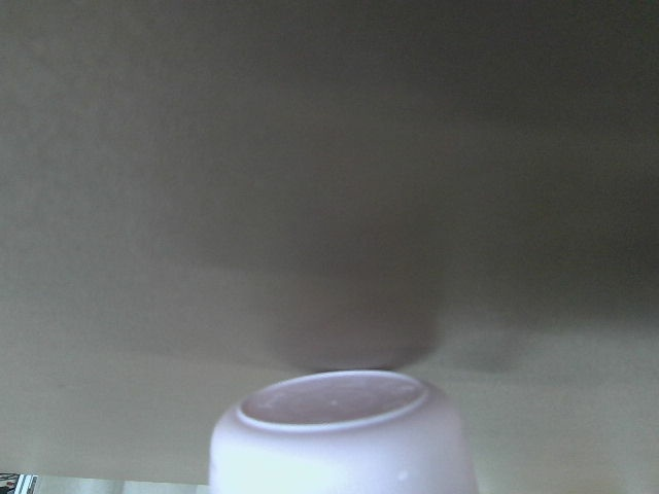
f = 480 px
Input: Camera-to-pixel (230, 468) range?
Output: roughly 0.105 m
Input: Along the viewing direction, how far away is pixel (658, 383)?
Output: roughly 0.139 m
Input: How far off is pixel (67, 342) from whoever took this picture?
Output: roughly 0.127 m
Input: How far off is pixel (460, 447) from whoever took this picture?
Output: roughly 0.113 m
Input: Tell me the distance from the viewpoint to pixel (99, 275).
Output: roughly 0.091 m
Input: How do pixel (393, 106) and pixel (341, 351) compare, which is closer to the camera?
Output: pixel (393, 106)
